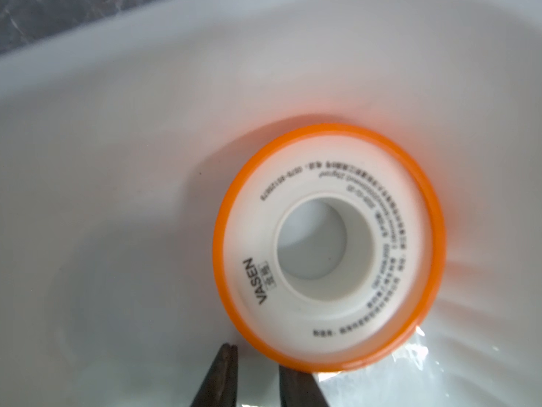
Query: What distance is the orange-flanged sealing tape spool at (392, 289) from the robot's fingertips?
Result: 0.054 meters
